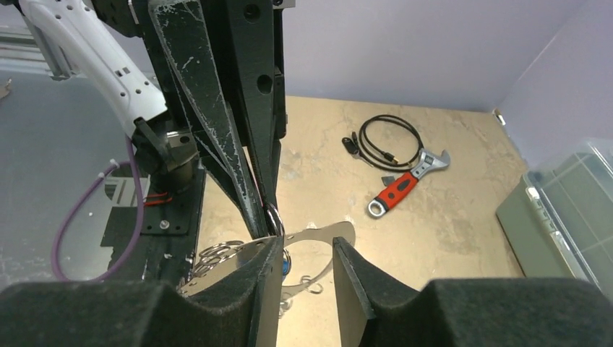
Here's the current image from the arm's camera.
point [354, 272] camera range (centimeters): 9.0
farther object (point [141, 56] | point [209, 206]): point [141, 56]
camera range to point [586, 95] (centimeters): 63.0
point [230, 13]/point [473, 198] closer to camera: point [230, 13]
sensor-to-point [316, 51] distance (centimeters): 68.0
3D distance between point [354, 272] and point [230, 13] (centimeters): 12.4
Euclidean distance point [316, 51] to point [586, 95] (centimeters): 56.1
